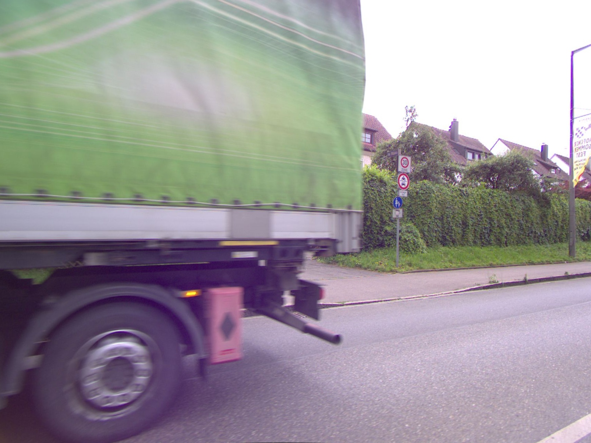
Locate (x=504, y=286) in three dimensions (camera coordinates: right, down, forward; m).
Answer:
(6.06, 1.81, 10.75)

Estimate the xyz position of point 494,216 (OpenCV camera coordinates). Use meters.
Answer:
(10.51, -0.24, 19.57)

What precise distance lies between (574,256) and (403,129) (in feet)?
69.6

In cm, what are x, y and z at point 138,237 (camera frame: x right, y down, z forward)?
(-111, 11, 255)

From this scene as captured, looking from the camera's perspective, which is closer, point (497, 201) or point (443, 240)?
point (443, 240)

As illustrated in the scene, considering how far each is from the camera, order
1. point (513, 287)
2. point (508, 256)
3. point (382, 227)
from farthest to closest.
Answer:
point (508, 256)
point (513, 287)
point (382, 227)

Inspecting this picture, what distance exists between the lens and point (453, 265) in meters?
14.3

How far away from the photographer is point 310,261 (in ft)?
13.4

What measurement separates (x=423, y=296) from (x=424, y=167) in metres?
11.1

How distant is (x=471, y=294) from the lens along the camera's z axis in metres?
9.29

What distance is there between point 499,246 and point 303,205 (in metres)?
18.4

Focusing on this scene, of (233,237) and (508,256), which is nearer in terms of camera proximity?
(233,237)

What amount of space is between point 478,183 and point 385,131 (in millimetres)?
18288

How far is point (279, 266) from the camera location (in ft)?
12.8

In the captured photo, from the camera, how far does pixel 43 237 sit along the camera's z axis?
219 centimetres

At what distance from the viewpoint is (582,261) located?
1796 centimetres

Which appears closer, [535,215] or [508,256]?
[508,256]

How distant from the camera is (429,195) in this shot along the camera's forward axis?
1661 cm

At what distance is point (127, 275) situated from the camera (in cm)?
395

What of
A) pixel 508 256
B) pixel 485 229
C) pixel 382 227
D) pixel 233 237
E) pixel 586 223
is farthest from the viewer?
pixel 586 223

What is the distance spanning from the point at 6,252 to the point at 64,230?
1.09 feet

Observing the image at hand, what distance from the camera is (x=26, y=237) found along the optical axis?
2152mm

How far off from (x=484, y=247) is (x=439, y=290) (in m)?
9.33
